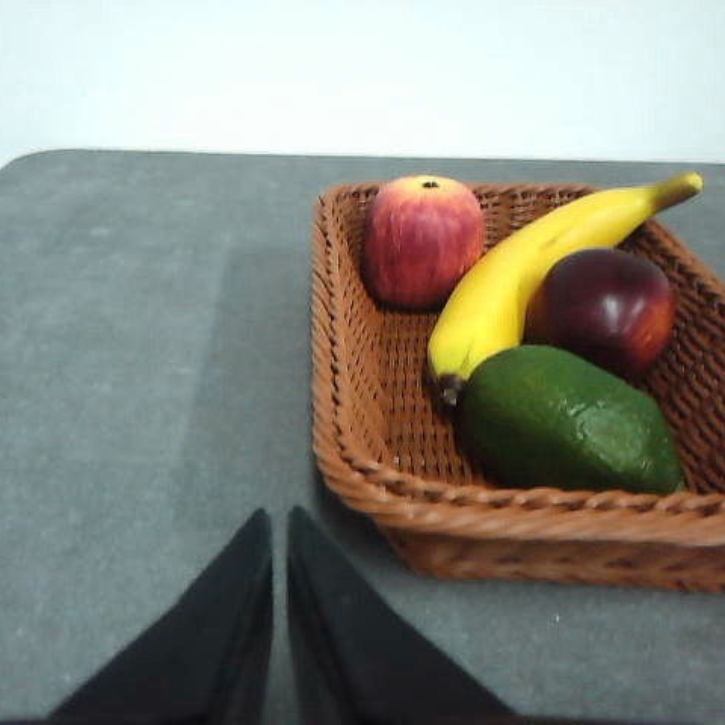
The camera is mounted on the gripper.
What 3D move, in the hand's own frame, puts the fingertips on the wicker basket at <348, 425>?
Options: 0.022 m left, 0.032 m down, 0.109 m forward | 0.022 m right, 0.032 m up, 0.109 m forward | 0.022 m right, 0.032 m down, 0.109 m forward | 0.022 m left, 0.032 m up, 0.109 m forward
0.022 m right, 0.032 m down, 0.109 m forward
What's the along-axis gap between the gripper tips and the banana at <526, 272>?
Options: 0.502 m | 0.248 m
0.248 m
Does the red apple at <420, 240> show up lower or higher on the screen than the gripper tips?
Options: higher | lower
higher
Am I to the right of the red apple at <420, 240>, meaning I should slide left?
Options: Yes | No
No
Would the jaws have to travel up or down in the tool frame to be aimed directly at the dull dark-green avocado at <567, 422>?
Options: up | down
down
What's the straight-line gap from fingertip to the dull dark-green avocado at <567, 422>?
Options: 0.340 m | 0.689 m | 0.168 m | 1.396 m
0.168 m
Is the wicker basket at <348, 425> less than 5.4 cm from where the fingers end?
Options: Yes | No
No
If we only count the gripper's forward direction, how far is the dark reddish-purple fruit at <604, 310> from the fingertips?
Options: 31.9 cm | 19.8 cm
19.8 cm
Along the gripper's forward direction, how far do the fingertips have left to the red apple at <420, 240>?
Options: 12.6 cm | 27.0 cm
27.0 cm
